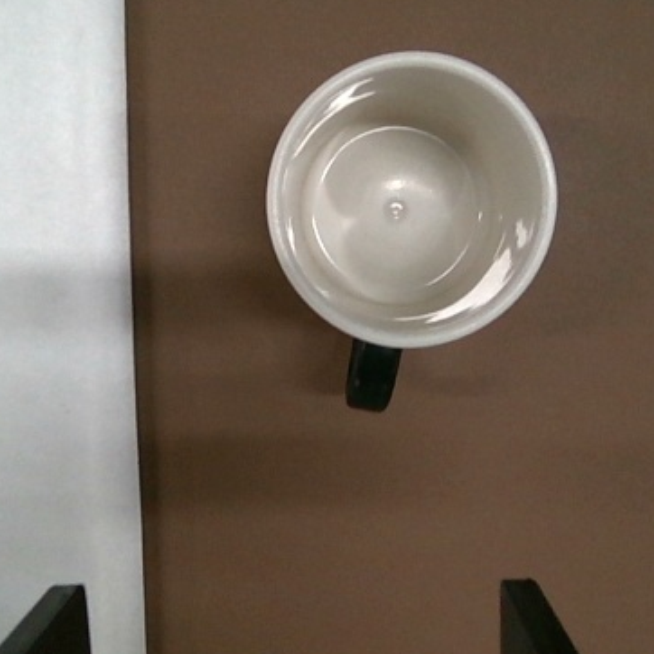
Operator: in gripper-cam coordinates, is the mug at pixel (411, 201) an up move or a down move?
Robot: up
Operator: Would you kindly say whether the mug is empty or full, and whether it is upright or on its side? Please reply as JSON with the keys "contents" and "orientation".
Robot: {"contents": "empty", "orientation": "upright"}
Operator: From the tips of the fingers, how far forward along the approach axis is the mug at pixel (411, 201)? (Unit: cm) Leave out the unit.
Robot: 15.7
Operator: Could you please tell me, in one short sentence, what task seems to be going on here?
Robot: The gripper seems to be positioned near a mug, perhaps to pick it up.
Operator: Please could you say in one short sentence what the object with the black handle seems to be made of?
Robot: It seems to be made of glazed ceramic.
